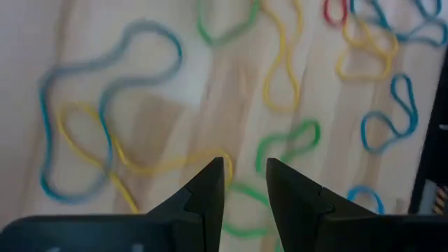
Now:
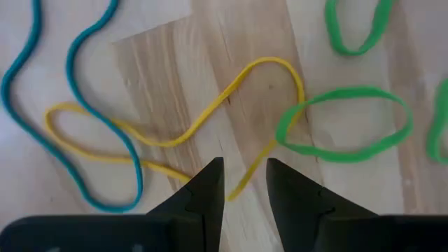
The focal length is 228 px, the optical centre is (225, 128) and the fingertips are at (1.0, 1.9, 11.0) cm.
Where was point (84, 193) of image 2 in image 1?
[43, 172]
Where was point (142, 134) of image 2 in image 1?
[123, 152]
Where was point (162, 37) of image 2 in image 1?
[173, 110]
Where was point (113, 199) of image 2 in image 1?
[63, 188]
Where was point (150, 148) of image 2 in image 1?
[121, 164]
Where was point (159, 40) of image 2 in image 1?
[170, 110]
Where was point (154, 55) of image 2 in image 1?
[163, 114]
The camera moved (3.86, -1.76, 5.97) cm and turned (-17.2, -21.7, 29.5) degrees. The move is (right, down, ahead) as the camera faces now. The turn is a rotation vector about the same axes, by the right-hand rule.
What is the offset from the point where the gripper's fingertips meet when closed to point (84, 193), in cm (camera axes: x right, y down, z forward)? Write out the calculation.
Same point in image 1: (43, 172)
Lens distortion: small
Without the rotation = (43, 172) rotated by (17.2, 21.7, -29.5) degrees = (177, 151)
Shift in x = 177 - 84 = 93 px
Pixels from centre = 177 - 225 = -48 px
Depth = (focal length * move right - pixels from centre * move ahead) / shift = (228 * 3.86 - (-48) * 5.97) / 93 = (880.08 - (-286.56)) / 93 = 1166.64 / 93 = 12.5 cm
Right of the camera ≈ -7.8 cm
Down from the camera ≈ 3.7 cm
From the fingertips = (right, down, depth) - fingertips = (-7.8, 3.7, 12.5) - (1.0, 1.9, 11.0) = (-8.8, 1.8, 1.5) cm
If I closed now, would that point be between the fingertips? no
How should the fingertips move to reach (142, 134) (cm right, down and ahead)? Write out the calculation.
Same point in image 1: (123, 152)
Lens distortion: small
Without the rotation = (123, 152) rotated by (17.2, 21.7, -29.5) degrees = (219, 108)
Shift in x = 219 - 142 = 77 px
Pixels from centre = 219 - 225 = -6 px
Depth = (focal length * move right - pixels from centre * move ahead) / shift = (228 * 3.86 - (-6) * 5.97) / 77 = (880.08 - (-35.82)) / 77 = 915.9 / 77 = 11.9 cm
Right of the camera = (x - centre x) * depth / focal length = (142 - 225) * 11.9 / 228 = -4.3 cm
Down from the camera = (y - centre y) * depth / focal length = (134 - 128) * 11.9 / 228 = 0.3 cm
From the fingertips = (right, down, depth) - fingertips = (-4.3, 0.3, 11.9) - (1.0, 1.9, 11.0) = (-5.3, -1.6, 0.9) cm
If I closed now, would that point be between the fingertips? no
